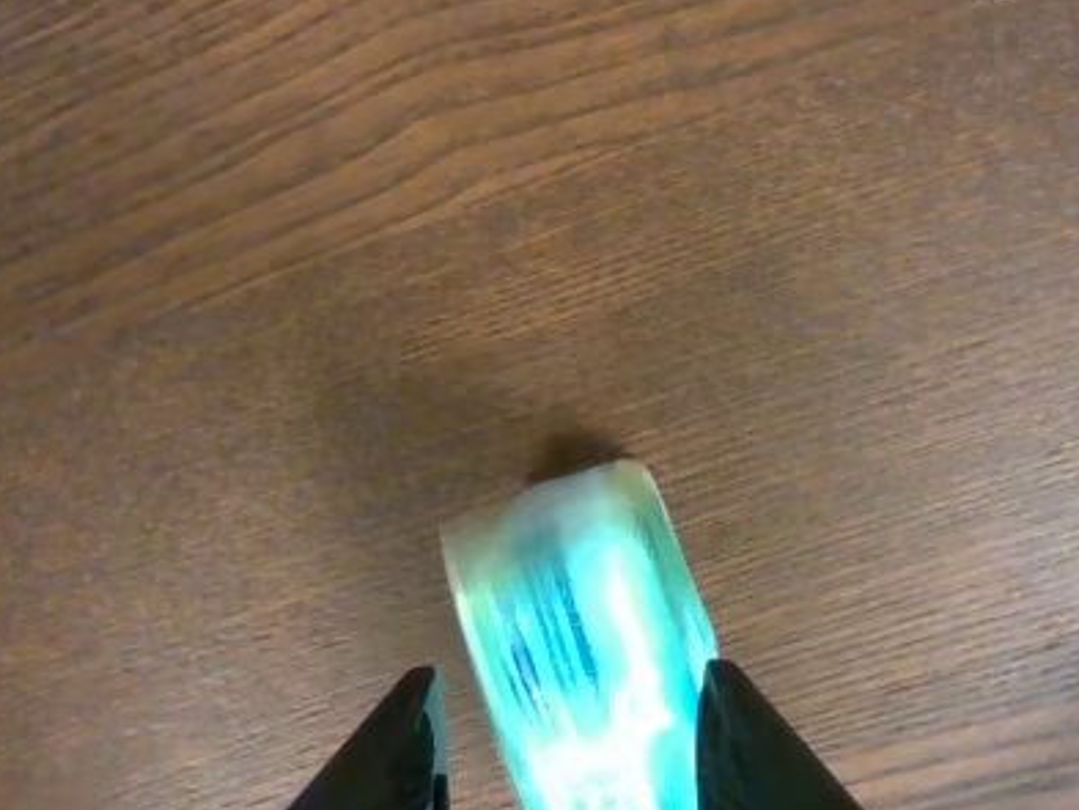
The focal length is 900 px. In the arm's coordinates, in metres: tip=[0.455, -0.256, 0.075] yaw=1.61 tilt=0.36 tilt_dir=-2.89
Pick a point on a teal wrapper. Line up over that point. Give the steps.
Teal wrapper: at (586, 624)
Where the gripper would land: (590, 617)
Gap right in the picture ≈ 0.000 m
Gap up in the picture ≈ -0.001 m
Picture right, in the arm's axes = (cos(yaw), sin(yaw)) = (cos(1.61), sin(1.61)) = (-0.039, 0.999)
Picture up, in the arm's axes = (-sin(yaw), cos(yaw)) = (-0.999, -0.039)
Move = gap right × picture right + gap up × picture up = 0.000 × (-0.039, 0.999) + (-0.001) × (-0.999, -0.039) = (0.001, 0.000) m
Target = tip + move = (0.455, -0.256) + (0.001, 0.000) = (0.456, -0.256) m
Distance to move = √(0.001² + 0.000²) = 0.001 m
Lined up before moving (within 0.02 m)? 0.001 < 0.02, so yes
